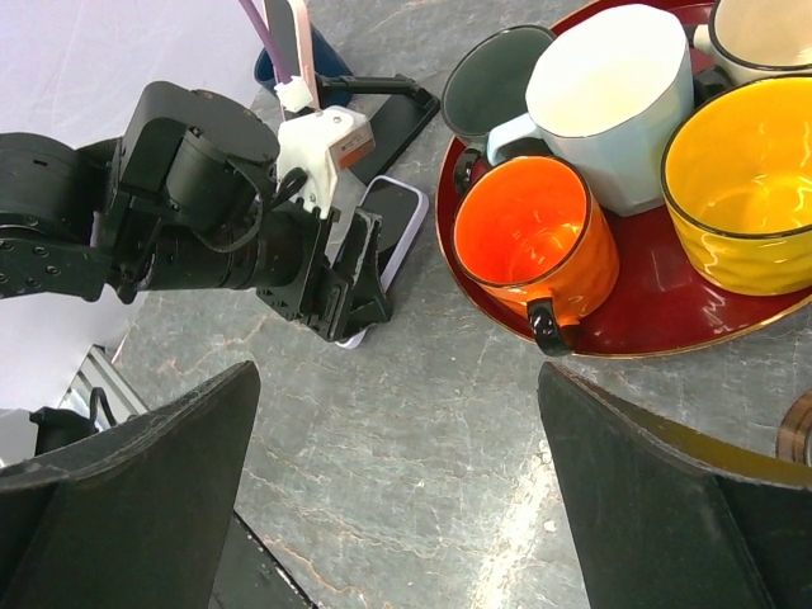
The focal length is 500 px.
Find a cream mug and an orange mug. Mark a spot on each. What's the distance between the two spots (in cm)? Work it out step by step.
Cream mug: pixel (610, 88), depth ≈ 25.7 cm
Orange mug: pixel (534, 240), depth ≈ 36.7 cm
Gap in the image plane ≈ 6.6 cm
Depth gap = 36.7 - 25.7 = 11.0 cm
Straight-line distance = sqrt(gap in the image plane^2 + depth gap^2) = sqrt(6.6^2 + 11.0^2) = 12.8 cm
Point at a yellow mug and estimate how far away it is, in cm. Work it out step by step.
Position in the image: (737, 161)
Edges: (736, 89), (736, 292)
Size in pixels = 292 - 89 = 203 px
Physical size ≈ 10.8 cm
Depth = focal length * physical size / size in pixels = 500 * 10.8 / 203 = 26.6 cm
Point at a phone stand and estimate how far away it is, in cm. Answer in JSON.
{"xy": [410, 108], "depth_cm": 51.5}
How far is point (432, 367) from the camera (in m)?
0.397
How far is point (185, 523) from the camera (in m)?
0.100
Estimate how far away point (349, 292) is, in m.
0.358
